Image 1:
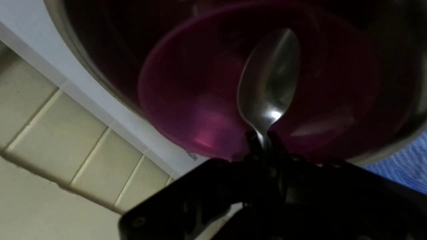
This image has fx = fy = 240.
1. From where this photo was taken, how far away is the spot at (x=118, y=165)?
14.2 inches
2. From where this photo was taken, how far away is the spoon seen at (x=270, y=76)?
5.8 inches
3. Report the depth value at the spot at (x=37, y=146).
10.9 inches
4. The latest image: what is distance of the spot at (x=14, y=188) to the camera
10.2 inches
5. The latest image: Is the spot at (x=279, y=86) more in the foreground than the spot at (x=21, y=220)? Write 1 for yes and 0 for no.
1
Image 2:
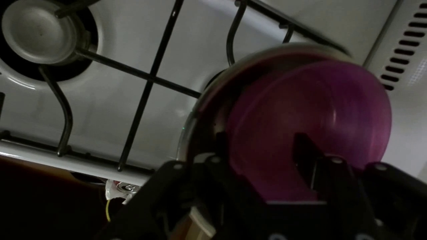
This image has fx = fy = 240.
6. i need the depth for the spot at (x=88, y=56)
8.8 inches
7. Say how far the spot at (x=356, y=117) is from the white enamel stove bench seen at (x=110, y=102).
9.9 inches
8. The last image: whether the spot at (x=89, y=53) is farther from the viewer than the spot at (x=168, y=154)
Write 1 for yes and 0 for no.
0
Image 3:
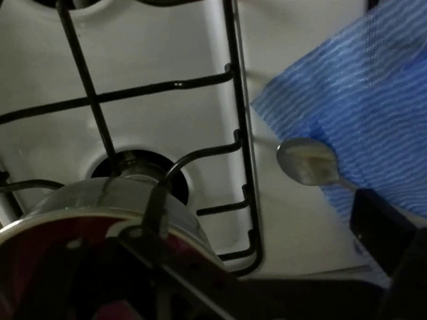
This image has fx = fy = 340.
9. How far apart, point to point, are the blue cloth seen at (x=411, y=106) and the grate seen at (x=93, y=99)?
9.4 inches
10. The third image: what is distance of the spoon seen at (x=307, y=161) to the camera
11.9 inches
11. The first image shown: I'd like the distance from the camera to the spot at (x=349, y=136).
5.1 inches
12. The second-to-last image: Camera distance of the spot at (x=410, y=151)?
10.7 inches
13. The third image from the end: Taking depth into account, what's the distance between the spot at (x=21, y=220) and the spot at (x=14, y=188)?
1.5 inches
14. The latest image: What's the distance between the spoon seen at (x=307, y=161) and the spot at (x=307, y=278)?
6.4 inches
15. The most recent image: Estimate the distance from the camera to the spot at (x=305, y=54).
10.8 inches
